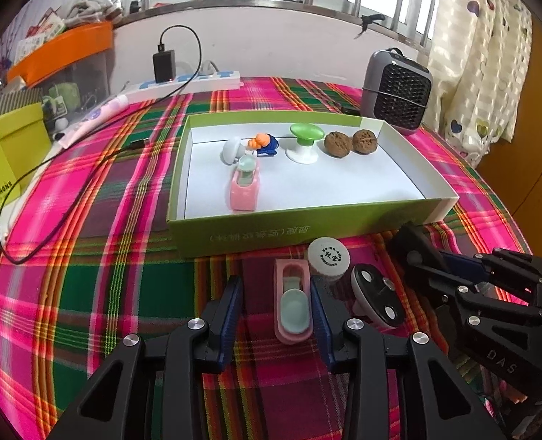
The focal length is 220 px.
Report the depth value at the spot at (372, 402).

3.9 centimetres

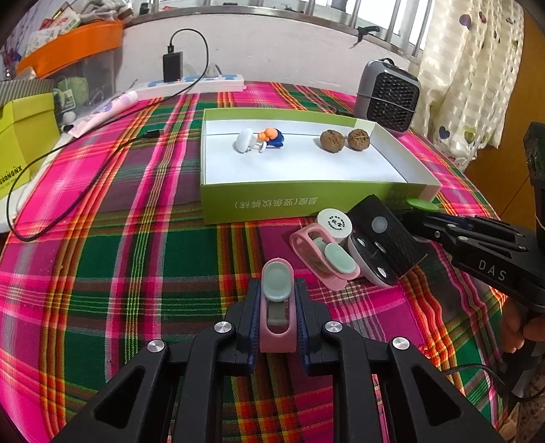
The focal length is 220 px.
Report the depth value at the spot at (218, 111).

22.4 centimetres

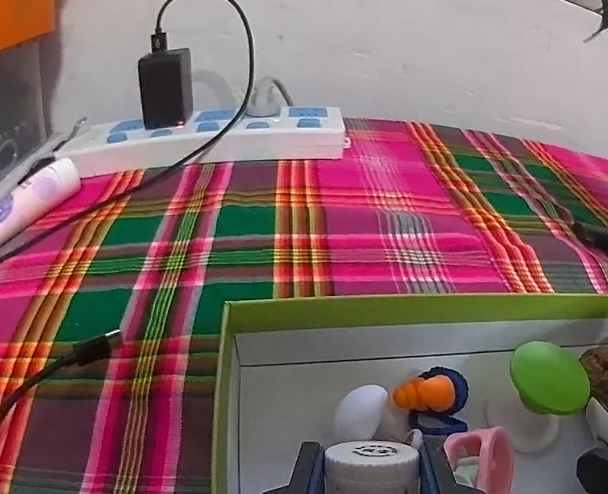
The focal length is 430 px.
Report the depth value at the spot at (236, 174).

32.1 centimetres

